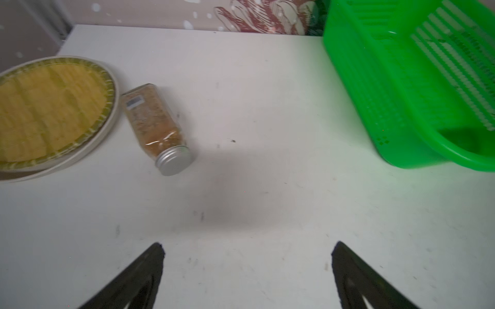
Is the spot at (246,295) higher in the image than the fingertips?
no

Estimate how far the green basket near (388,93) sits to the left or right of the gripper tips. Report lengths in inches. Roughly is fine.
7 inches right

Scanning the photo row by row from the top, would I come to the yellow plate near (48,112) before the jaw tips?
yes

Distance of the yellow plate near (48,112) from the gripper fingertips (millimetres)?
342 millimetres

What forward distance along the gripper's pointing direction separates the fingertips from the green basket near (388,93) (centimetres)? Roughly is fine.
17 centimetres

